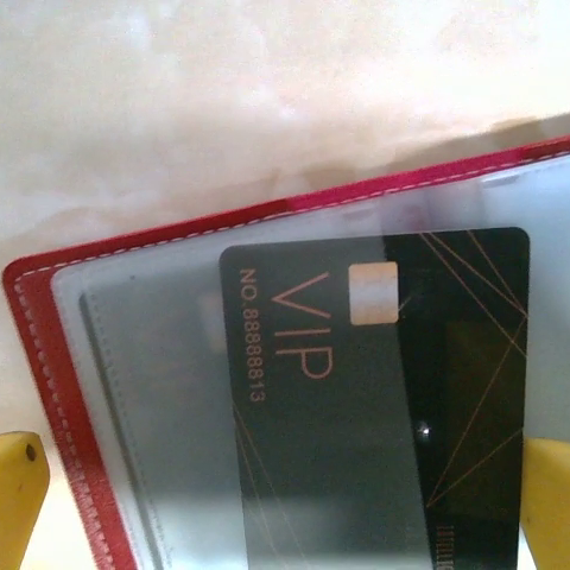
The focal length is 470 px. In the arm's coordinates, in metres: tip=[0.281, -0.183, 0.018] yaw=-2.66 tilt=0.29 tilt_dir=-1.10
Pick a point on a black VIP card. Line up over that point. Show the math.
Black VIP card: at (377, 392)
Going straight down, the gripper lands at: (277, 459)
Gap right in the picture ~ 0.018 m
Gap up in the picture ~ 0.015 m
Picture right, in the arm's axes = (cos(yaw), sin(yaw)) = (cos(-2.66), sin(-2.66)) = (-0.886, -0.463)
Picture up, in the arm's axes = (-sin(yaw), cos(yaw)) = (0.463, -0.886)
Move = gap right * picture right + gap up * picture up = 0.018 * (-0.886, -0.463) + 0.015 * (0.463, -0.886) = (-0.009, -0.022) m
Target = tip + move = (0.281, -0.183) + (-0.009, -0.022) = (0.272, -0.205) m
Length of the move = sqrt((-0.009)**2 + (-0.022)**2) = 0.024 m
Lined up to begin with (within 0.02 m)? 0.024 >= 0.02, so no
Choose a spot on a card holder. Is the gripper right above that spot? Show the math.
Card holder: at (35, 356)
Going straight down, the gripper lands at: (277, 459)
Gap right in the picture ~ -0.052 m
Gap up in the picture ~ 0.018 m
Picture right, in the arm's axes = (cos(yaw), sin(yaw)) = (cos(-2.66), sin(-2.66)) = (-0.886, -0.463)
Picture up, in the arm's axes = (-sin(yaw), cos(yaw)) = (0.463, -0.886)
Move = gap right * picture right + gap up * picture up = -0.052 * (-0.886, -0.463) + 0.018 * (0.463, -0.886) = (0.054, 0.008) m
Target = tip + move = (0.281, -0.183) + (0.054, 0.008) = (0.335, -0.175) m
Length of the move = sqrt(0.054**2 + 0.008**2) = 0.055 m
Lined up (within 0.02 m)? 0.055 >= 0.02, so no
